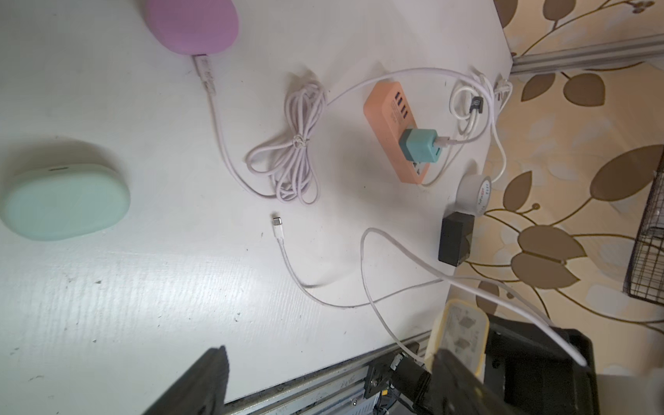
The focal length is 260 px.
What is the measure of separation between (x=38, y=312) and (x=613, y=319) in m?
0.911

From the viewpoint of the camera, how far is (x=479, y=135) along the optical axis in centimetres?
59.9

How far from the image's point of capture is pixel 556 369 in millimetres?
188

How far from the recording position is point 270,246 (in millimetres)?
285

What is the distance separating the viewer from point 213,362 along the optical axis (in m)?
0.084

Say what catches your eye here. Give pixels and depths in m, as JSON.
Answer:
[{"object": "orange power strip", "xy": [397, 132], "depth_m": 0.356}, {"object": "mint-green oval headset case", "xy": [63, 203], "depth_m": 0.149}]

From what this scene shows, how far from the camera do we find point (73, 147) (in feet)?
0.546

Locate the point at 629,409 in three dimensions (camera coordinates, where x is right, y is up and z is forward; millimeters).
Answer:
(184, -117, 160)

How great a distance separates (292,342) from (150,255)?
0.207 metres

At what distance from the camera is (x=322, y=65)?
11.40 inches

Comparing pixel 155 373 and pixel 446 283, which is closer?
pixel 155 373

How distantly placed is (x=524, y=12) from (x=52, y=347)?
905 millimetres

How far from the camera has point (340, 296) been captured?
388 millimetres

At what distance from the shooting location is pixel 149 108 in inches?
7.51

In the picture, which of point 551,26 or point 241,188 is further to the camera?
point 551,26

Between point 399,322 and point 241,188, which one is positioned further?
point 399,322

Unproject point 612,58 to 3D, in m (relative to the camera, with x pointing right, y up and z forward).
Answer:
(0.653, 0.324, 0.623)

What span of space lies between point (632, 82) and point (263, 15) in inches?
32.98
